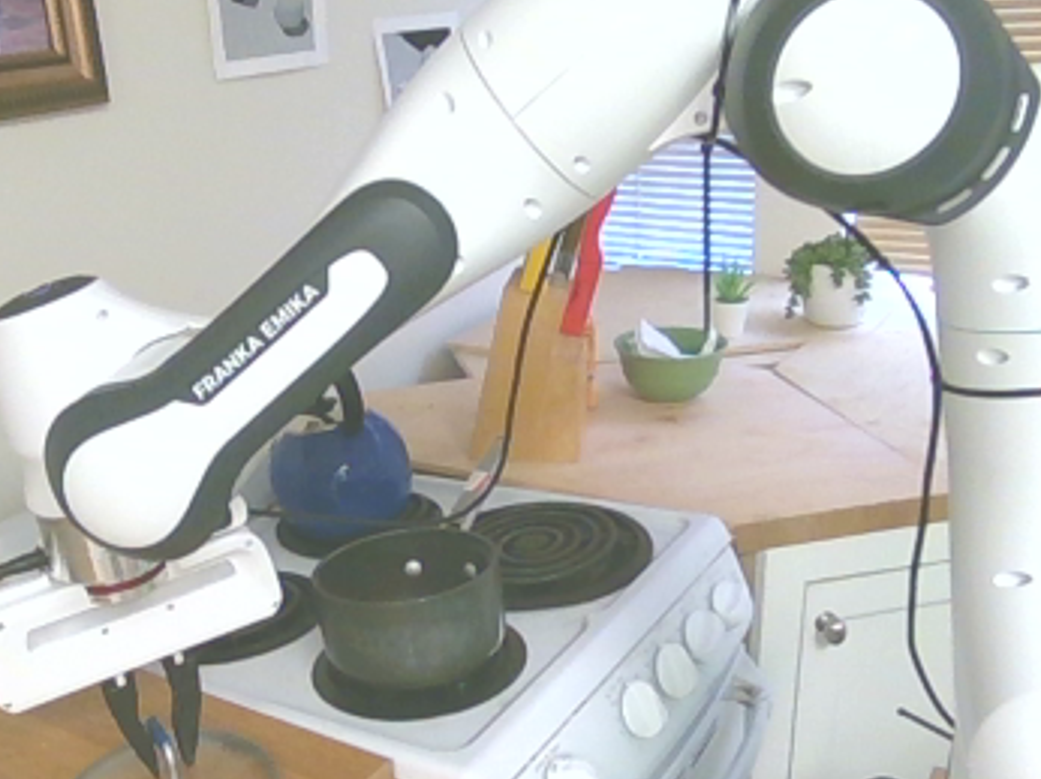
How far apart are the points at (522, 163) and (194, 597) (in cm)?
37.9
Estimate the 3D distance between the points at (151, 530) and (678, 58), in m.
0.341
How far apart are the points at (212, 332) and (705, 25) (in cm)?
26.8
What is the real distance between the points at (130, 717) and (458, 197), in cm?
43.6
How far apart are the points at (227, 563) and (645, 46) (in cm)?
43.1
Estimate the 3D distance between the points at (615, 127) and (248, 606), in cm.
41.5
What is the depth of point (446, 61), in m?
0.581
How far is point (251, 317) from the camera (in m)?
0.582
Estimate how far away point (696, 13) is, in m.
0.536
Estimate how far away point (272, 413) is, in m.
0.598
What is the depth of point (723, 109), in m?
0.568
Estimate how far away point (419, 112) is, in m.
0.578
